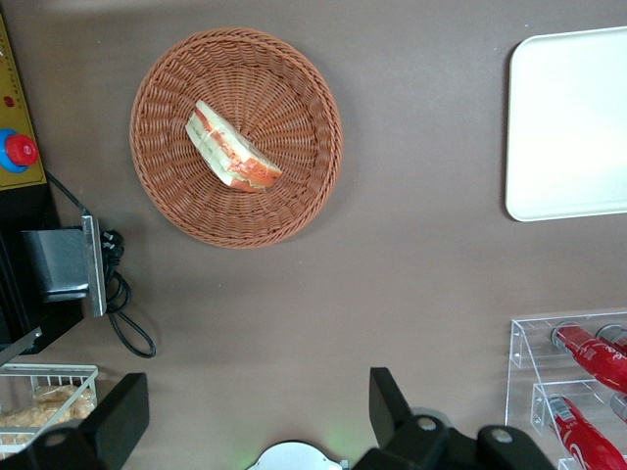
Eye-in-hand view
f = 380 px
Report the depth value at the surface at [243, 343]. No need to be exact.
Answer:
Around 662 millimeters.
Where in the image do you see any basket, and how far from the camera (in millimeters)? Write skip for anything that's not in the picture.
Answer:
[295, 211], 563 millimeters
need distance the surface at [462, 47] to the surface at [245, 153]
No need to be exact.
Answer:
My estimate is 348 millimeters.
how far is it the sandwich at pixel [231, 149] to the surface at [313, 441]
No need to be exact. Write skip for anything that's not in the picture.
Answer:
I get 557 millimeters.
